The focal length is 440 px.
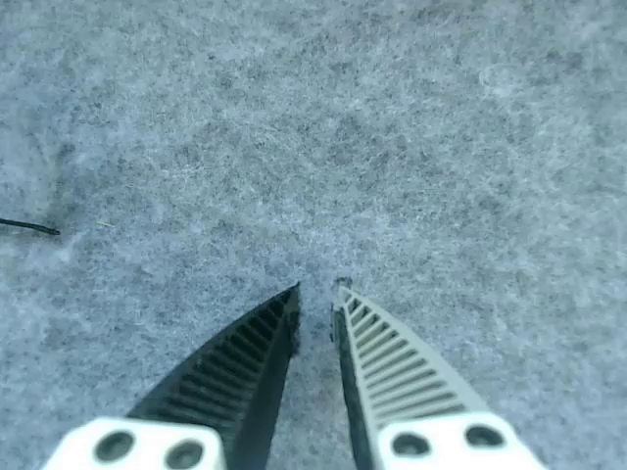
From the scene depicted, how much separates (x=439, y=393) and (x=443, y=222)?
5.7 cm

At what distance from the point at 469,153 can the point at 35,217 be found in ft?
0.457

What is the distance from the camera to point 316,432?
133 millimetres

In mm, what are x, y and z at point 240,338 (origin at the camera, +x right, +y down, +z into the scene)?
(-17, 25, 106)

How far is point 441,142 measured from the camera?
13.2cm

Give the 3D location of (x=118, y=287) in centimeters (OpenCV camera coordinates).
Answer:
(-6.2, 1.7, 14.1)

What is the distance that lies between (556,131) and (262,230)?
0.091 metres

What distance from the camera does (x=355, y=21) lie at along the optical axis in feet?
0.449

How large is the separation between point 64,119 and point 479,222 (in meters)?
0.136

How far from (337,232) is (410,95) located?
0.047 m

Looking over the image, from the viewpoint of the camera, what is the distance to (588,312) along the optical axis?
0.411ft

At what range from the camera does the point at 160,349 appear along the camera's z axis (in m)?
0.139

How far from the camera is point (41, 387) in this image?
143 mm

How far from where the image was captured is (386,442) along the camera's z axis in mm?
73

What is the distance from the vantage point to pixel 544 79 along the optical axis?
130 millimetres

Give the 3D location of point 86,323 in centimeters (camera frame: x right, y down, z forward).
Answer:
(-7.3, 2.9, 14.2)

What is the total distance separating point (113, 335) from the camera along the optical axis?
14.1cm

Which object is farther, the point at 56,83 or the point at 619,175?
the point at 56,83

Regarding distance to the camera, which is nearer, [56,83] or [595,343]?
[595,343]
